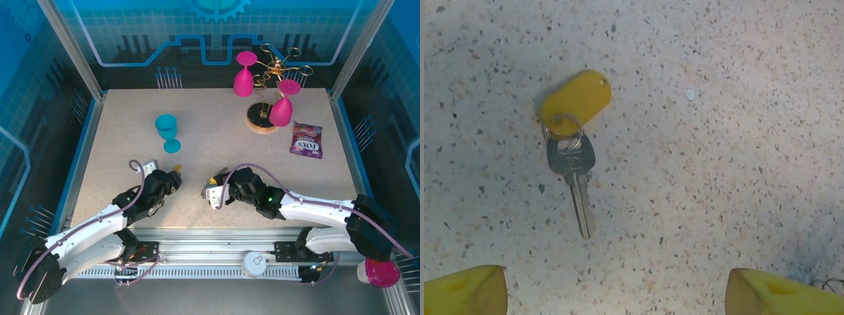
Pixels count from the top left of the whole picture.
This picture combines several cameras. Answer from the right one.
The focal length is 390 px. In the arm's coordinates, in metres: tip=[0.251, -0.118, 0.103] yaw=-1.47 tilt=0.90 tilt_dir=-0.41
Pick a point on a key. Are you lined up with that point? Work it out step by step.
Key: at (572, 139)
Going straight down, the gripper lands at: (506, 274)
Gap right in the image ≈ 0.029 m
Gap up in the image ≈ 0.065 m
Image right, in the arm's axes = (cos(yaw), sin(yaw)) = (cos(-1.47), sin(-1.47)) = (0.101, -0.995)
Image up, in the arm's axes = (-sin(yaw), cos(yaw)) = (0.995, 0.101)
Move = gap right * image right + gap up * image up = 0.029 * (0.101, -0.995) + 0.065 * (0.995, 0.101) = (0.068, -0.022) m
New position = tip + move = (0.251, -0.118) + (0.068, -0.022) = (0.319, -0.140) m
Distance to move = sqrt(0.068^2 + (-0.022)^2) = 0.071 m
Lined up (within 0.02 m)? 0.071 >= 0.02, so no
